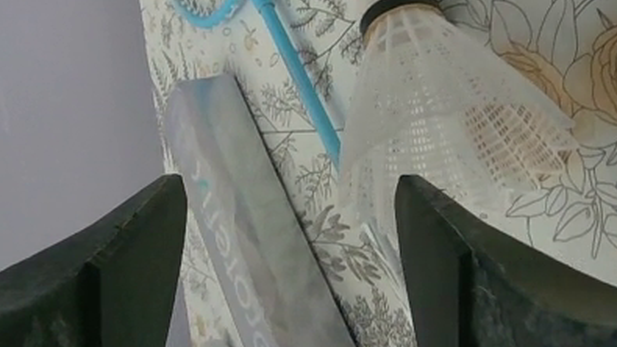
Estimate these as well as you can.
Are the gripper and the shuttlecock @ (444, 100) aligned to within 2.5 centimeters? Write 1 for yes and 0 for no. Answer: 0
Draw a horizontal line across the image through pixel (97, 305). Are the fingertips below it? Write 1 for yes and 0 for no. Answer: 0
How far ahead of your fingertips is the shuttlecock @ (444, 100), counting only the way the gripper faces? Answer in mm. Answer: 25
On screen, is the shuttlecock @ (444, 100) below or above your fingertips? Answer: above
